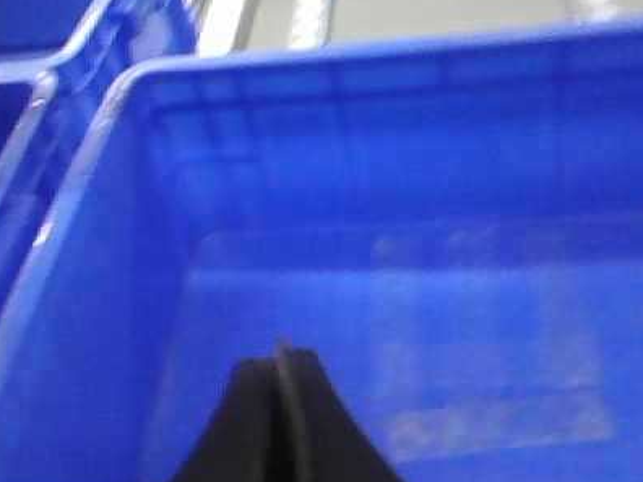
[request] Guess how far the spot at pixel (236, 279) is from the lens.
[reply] Approx. 59.6 cm.
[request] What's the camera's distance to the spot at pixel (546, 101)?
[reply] Approx. 51.6 cm.
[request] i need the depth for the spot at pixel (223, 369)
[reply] Approx. 54.2 cm.
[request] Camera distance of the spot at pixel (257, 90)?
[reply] Approx. 52.6 cm.
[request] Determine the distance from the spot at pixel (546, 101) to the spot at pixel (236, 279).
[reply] Approx. 25.0 cm.
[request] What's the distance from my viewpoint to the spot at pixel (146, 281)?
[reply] Approx. 52.6 cm.
